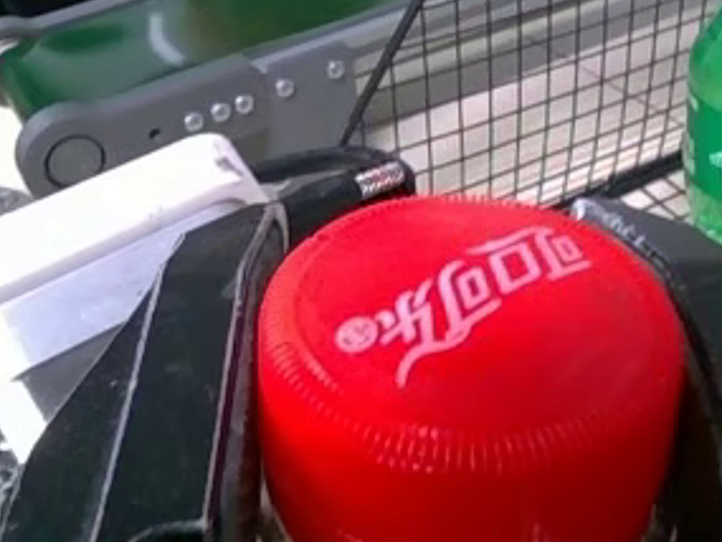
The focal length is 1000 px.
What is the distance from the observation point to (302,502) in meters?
0.068

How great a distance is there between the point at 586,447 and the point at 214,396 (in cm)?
2.4

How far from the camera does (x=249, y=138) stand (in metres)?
0.394

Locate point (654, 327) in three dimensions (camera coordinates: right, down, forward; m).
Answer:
(0.020, 0.004, 0.069)

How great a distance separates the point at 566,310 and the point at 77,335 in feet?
0.219

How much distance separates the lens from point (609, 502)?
65 millimetres

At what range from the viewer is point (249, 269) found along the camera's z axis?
79mm

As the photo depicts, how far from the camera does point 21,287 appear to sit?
0.378ft

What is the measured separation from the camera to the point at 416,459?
0.062 metres

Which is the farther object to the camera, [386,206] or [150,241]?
[150,241]

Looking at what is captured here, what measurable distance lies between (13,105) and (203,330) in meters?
0.379

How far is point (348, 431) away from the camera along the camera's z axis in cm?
6.4

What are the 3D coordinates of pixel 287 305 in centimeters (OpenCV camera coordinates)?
(-0.5, 0.2, 7.2)

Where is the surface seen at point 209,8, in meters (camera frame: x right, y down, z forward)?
(-0.067, -0.116, 0.434)

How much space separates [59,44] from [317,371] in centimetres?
38.8

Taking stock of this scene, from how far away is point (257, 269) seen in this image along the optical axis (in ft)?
0.262

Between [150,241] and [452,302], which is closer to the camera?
[452,302]

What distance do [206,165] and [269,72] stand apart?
26.9 centimetres

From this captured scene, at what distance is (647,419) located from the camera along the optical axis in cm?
6.5
